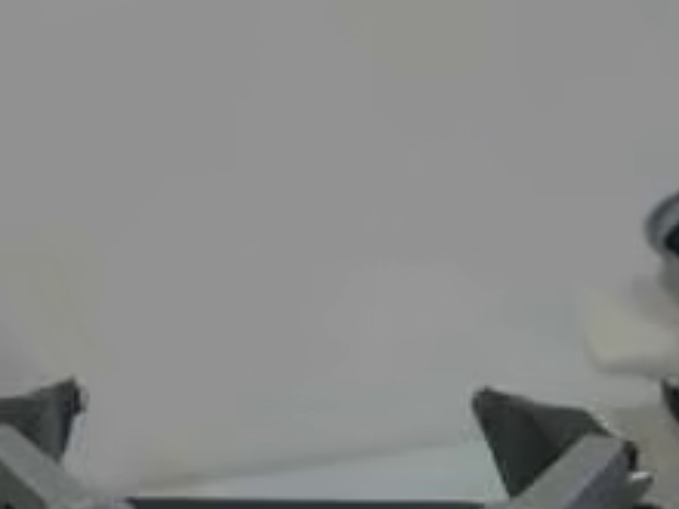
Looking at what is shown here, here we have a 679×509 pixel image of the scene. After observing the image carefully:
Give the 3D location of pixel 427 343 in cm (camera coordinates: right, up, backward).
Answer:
(6.3, -6.5, -77.8)

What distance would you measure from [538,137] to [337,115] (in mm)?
146

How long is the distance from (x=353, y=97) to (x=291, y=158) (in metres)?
0.064

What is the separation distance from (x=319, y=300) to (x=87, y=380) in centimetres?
19.0

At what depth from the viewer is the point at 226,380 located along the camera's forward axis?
0.783m

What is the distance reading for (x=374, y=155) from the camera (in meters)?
0.748

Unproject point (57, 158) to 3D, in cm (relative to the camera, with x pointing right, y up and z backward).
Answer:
(-21.4, 7.2, -74.6)

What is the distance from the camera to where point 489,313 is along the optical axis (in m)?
0.774

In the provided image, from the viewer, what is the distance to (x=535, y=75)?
73.7 centimetres

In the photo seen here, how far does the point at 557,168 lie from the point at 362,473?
261 mm

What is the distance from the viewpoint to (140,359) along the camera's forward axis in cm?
77.9

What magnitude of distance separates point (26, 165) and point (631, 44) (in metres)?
0.451

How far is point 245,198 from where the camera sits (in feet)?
2.474

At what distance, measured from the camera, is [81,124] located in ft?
2.432

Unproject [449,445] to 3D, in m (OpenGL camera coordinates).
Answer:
(0.078, -0.138, -0.774)

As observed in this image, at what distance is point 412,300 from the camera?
0.771m

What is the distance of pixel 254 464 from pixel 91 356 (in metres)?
0.150

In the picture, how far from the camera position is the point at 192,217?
75.6 centimetres
